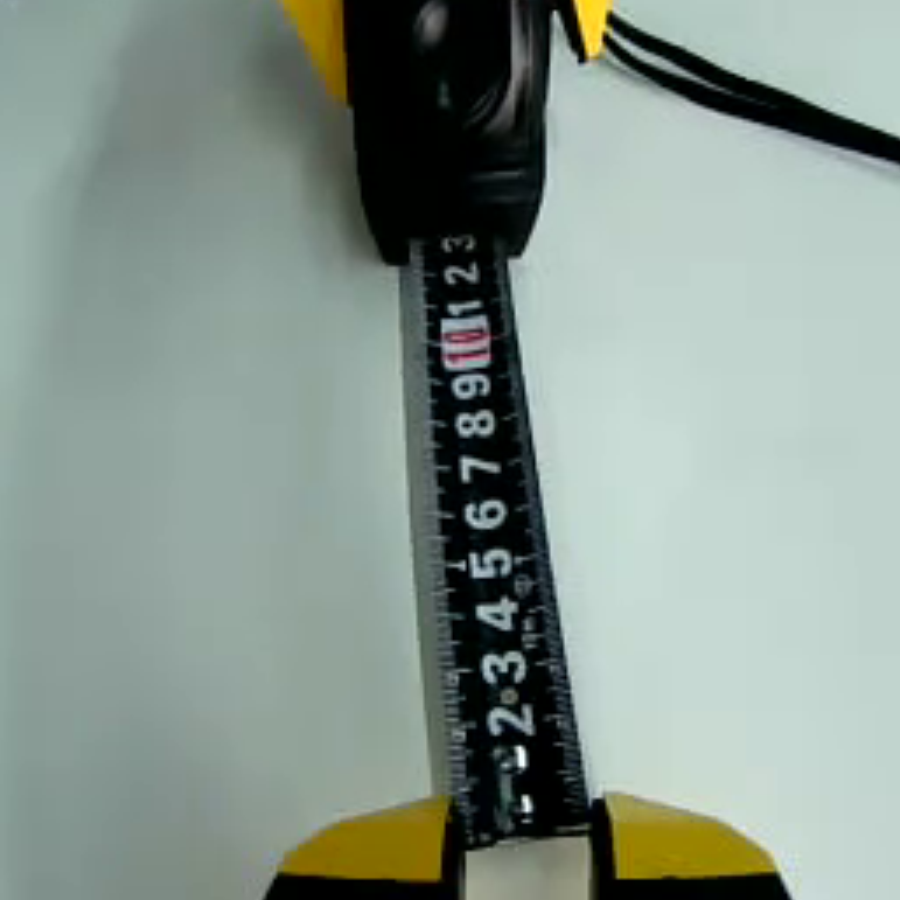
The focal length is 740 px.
The tape measure — how wide is it in reality?
[A] 14 millimetres [B] 24 millimetres
[B]
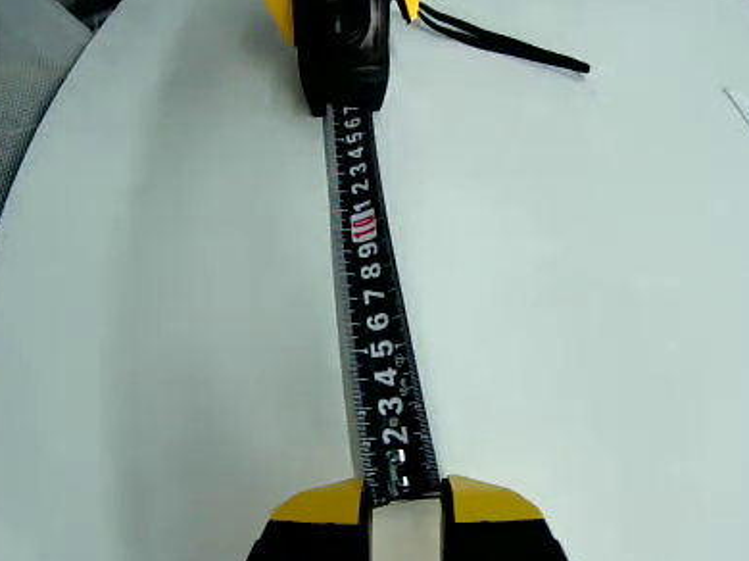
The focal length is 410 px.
The black tape measure located at <379, 362> — how wide is it in reality?
[A] 186 millimetres [B] 93 millimetres [C] 46 millimetres [D] 23 millimetres
[D]
